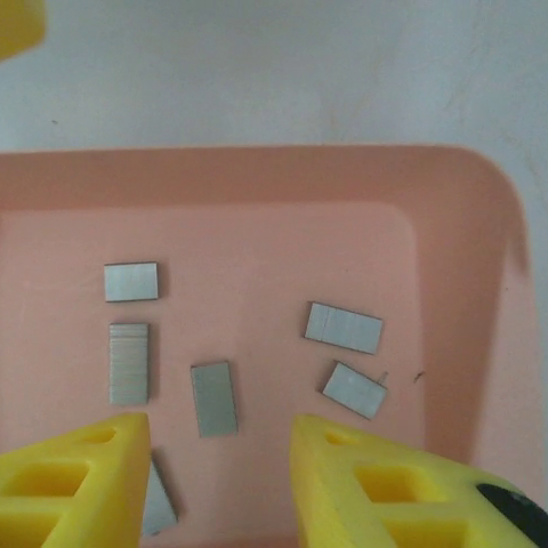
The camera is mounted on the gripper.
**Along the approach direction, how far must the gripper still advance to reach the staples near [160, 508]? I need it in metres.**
0.027 m

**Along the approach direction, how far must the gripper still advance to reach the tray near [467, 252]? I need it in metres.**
0.055 m

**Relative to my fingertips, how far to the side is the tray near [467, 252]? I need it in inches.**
right by 3.0 in

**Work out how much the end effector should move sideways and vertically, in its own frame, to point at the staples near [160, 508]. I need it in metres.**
left by 0.019 m and down by 0.062 m

